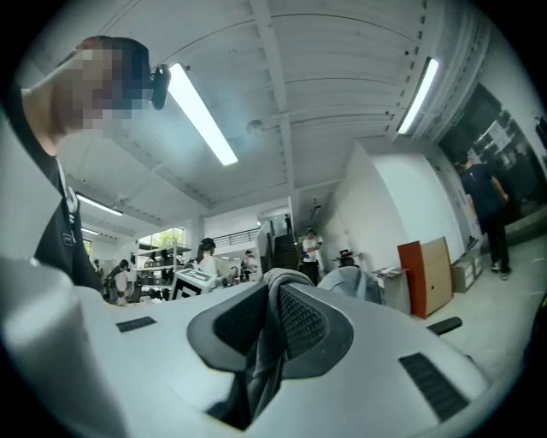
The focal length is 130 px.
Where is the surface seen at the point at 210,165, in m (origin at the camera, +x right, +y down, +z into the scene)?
(-1.051, -0.935, 2.048)

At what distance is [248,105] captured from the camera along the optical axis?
1.262 metres

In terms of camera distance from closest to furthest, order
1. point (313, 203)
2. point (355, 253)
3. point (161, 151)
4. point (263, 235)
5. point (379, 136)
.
point (161, 151)
point (379, 136)
point (355, 253)
point (313, 203)
point (263, 235)

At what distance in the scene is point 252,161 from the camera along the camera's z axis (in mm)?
2171

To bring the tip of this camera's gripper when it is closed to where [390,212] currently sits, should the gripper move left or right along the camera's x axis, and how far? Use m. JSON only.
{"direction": "right", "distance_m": 1.824}

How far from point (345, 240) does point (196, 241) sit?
4094 mm

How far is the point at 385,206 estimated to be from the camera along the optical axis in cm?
164.9

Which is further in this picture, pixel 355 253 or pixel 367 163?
pixel 355 253

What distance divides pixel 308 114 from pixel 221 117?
115.9cm

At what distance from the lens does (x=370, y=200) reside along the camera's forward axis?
6.616ft

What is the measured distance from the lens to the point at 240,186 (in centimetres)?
281.0

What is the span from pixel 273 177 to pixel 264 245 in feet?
11.903

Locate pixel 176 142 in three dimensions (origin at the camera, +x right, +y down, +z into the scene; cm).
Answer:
(-135.2, -109.9, 144.9)

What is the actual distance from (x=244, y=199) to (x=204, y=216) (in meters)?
1.272

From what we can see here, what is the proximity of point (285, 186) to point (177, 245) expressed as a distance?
2.821 meters

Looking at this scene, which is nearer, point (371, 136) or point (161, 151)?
point (161, 151)

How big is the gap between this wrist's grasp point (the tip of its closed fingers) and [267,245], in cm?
620.9

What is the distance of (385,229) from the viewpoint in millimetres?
1736

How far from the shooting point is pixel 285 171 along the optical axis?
259.8 cm

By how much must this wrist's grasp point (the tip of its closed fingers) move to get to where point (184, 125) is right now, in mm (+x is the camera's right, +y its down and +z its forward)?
(-1114, -1267, 1161)

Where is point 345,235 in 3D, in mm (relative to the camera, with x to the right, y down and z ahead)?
(2171, 484, 3426)

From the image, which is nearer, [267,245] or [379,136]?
[379,136]

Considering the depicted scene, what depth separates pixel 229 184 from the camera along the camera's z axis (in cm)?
265.6

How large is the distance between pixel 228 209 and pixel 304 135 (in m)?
2.348

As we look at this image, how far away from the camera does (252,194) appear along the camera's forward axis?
10.101ft

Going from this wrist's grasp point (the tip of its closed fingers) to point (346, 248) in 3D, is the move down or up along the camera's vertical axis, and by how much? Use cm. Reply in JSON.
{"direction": "down", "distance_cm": 81.9}

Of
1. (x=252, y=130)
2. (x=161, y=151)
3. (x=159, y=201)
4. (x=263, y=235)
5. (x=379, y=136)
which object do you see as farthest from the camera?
(x=263, y=235)
